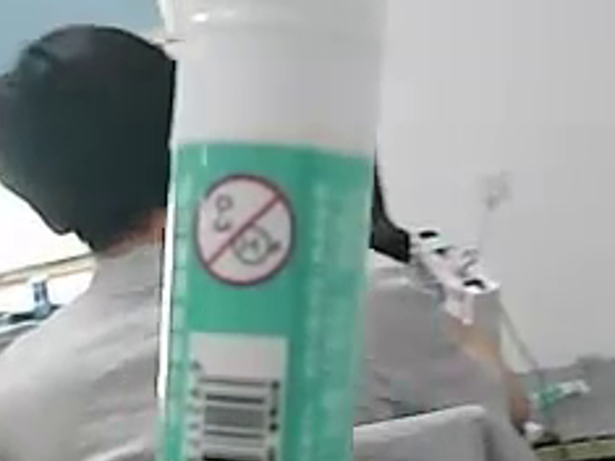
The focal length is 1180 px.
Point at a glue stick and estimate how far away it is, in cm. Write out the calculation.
Location: (276, 58)
Edges: (161, 350), (360, 362)
Size in pixels = √((360 - 161)² + (362 - 350)²) = 199 px
Physical size ≈ 2.1 cm
Distance = focal length × physical size / size in pixels = 1180 × 2.1 / 199 = 12.5 cm
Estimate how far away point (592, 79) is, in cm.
200.7
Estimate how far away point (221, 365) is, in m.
0.122
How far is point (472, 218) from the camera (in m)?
2.120
